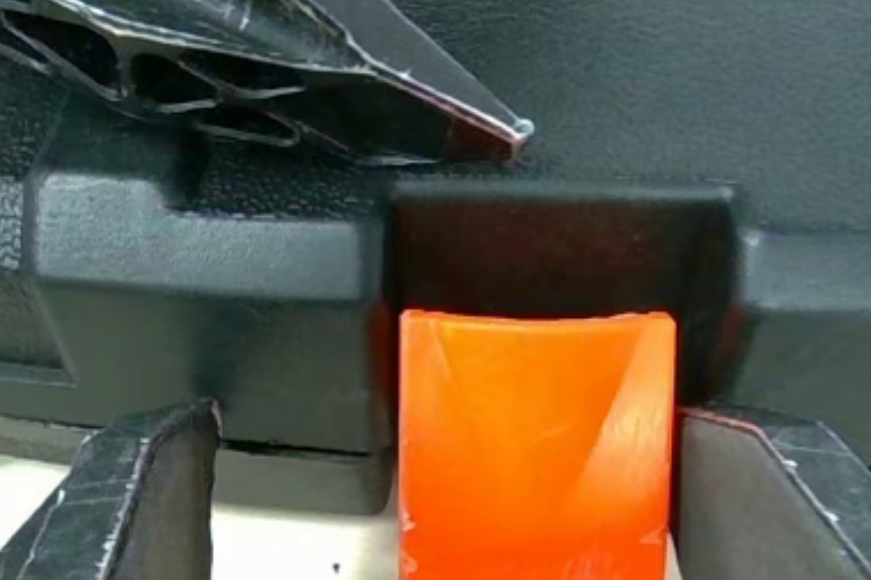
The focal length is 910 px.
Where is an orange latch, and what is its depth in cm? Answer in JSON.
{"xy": [537, 475], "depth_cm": 9.7}
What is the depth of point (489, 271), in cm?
10.2
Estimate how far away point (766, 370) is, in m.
0.095
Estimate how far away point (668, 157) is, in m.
0.096
